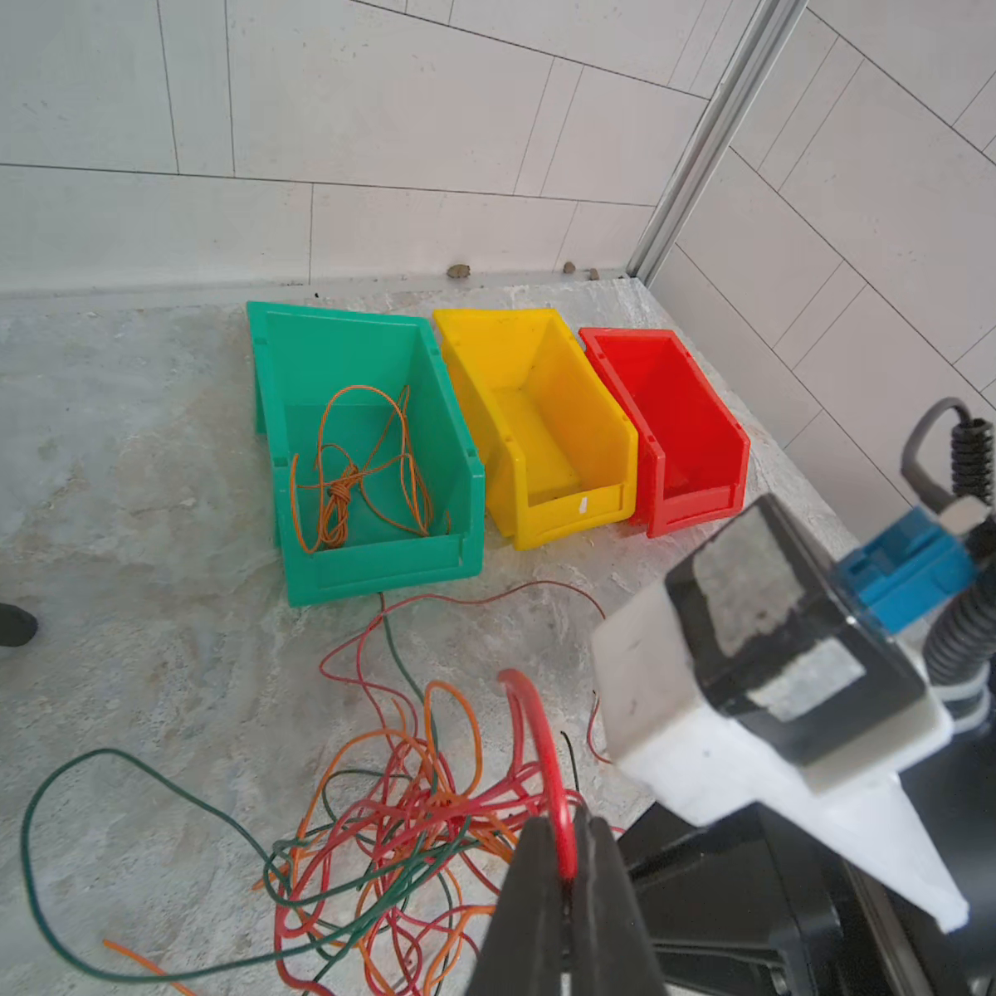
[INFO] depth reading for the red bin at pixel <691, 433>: 54 centimetres
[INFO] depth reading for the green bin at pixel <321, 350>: 39 centimetres
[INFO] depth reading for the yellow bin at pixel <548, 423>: 51 centimetres
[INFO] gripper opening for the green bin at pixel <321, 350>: 12 centimetres
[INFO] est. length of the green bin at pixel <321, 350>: 18 centimetres
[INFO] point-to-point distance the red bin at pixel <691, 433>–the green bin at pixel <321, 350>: 33 centimetres
